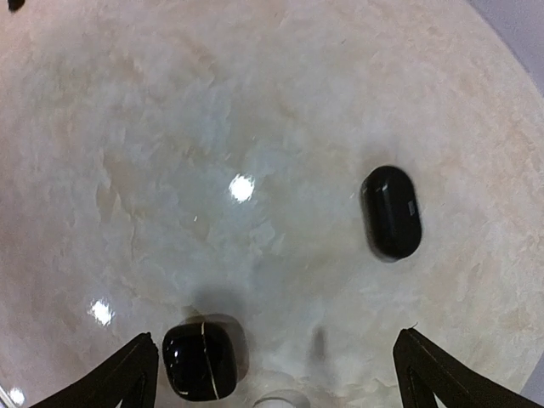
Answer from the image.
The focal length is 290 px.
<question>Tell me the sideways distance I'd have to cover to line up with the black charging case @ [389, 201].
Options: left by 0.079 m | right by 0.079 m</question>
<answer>right by 0.079 m</answer>
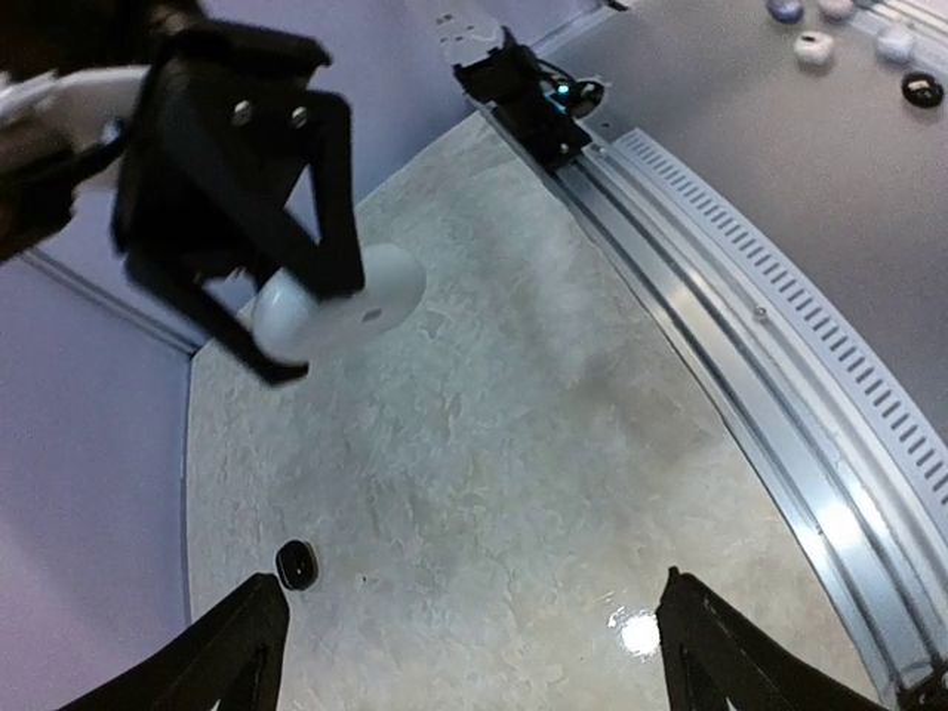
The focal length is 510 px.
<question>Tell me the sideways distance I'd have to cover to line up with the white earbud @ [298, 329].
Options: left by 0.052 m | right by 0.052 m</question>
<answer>left by 0.052 m</answer>
